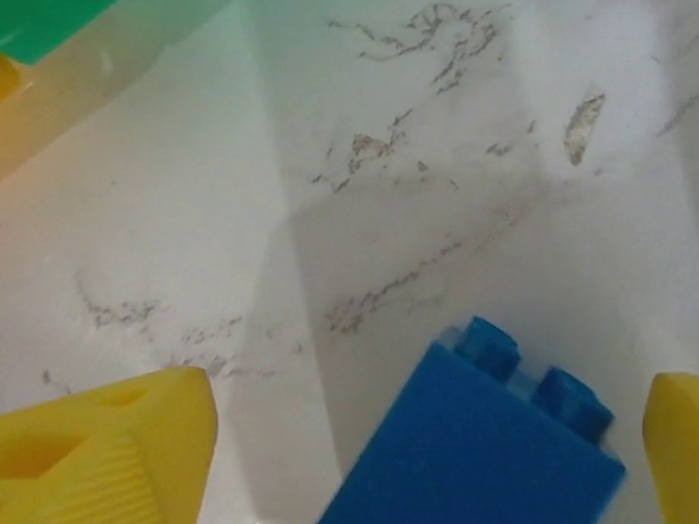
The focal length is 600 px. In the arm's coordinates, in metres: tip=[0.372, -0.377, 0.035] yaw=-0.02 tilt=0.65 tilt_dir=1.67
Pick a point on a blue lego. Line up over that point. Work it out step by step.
Blue lego: pixel (464, 477)
Where the gripper would land: (429, 401)
Error right in the picture ≈ 0.005 m
Error up in the picture ≈ -0.008 m
Picture right, in the arm's axes = (cos(yaw), sin(yaw)) = (cos(-0.02), sin(-0.02)) = (1.000, -0.020)
Picture up, in the arm's axes = (-sin(yaw), cos(yaw)) = (0.020, 1.000)
Move = error right × picture right + error up × picture up = 0.005 × (1.000, -0.020) + (-0.008) × (0.020, 1.000) = (0.005, -0.008) m
Target = tip + move = (0.372, -0.377) + (0.005, -0.008) = (0.377, -0.385) m
Length of the move = √(0.005² + (-0.008)²) = 0.009 m
Already lined up (within 0.02 m)? 0.009 < 0.02, so yes
